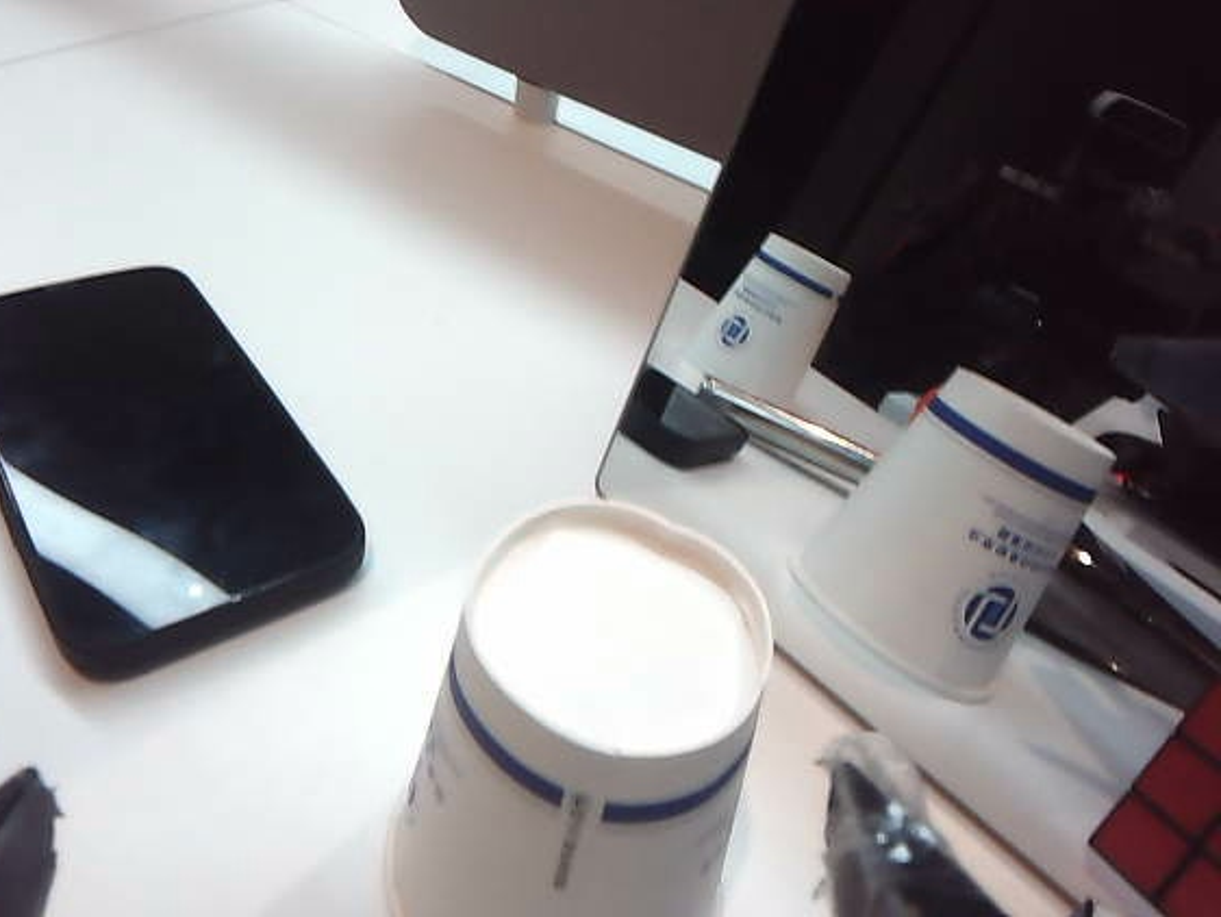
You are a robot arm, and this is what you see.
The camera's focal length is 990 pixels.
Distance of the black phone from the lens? about 286 mm
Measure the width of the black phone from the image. about 82 mm
